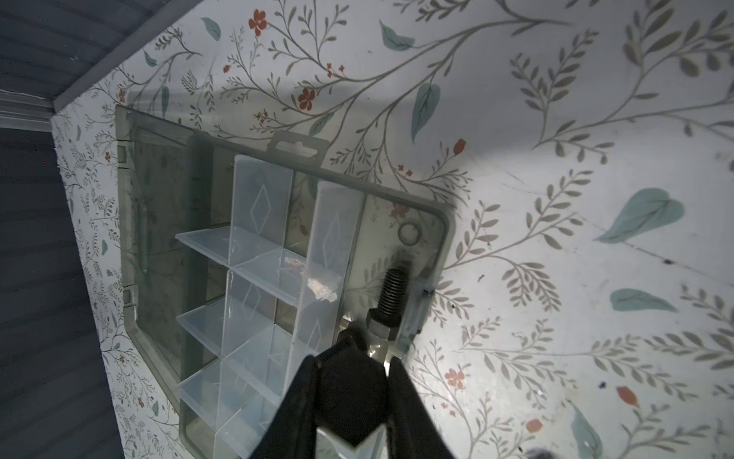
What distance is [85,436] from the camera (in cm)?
52.2

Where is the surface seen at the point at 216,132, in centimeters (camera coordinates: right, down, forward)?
(-13.4, -8.3, 25.0)

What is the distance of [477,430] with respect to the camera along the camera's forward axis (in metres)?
0.173

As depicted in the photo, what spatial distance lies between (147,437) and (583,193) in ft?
2.189

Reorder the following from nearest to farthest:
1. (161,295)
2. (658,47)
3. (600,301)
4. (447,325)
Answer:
1. (658,47)
2. (600,301)
3. (447,325)
4. (161,295)

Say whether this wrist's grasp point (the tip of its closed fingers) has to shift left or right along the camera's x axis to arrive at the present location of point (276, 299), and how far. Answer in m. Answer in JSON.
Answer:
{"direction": "left", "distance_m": 0.071}

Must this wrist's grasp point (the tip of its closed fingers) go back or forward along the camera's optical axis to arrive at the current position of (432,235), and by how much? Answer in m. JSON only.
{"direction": "forward", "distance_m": 0.072}

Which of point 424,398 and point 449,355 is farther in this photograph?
point 449,355

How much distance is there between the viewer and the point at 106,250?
0.410m

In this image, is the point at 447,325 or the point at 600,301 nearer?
the point at 600,301

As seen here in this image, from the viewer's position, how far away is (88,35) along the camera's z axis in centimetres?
32.7

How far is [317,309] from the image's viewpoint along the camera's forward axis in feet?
0.565

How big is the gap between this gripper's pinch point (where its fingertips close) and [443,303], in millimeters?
98

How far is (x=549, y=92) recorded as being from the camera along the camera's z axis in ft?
0.428

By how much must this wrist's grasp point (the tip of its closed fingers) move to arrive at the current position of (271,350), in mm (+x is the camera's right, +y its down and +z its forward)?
(-67, 48, 119)

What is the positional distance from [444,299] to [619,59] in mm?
143

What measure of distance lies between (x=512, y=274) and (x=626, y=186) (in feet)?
0.211

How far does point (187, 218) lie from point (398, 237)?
17.3 cm

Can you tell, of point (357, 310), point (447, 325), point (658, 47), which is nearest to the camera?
point (658, 47)

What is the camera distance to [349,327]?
0.676ft

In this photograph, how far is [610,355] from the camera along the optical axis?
0.440ft

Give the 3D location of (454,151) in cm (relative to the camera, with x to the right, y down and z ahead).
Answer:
(6.1, -4.1, 15.5)

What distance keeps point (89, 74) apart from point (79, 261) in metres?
0.353

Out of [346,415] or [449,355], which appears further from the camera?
[449,355]

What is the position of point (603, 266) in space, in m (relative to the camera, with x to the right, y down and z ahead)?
(0.127, 0.020, 0.130)

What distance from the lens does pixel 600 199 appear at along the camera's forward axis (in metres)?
0.127

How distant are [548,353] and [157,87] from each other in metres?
0.414
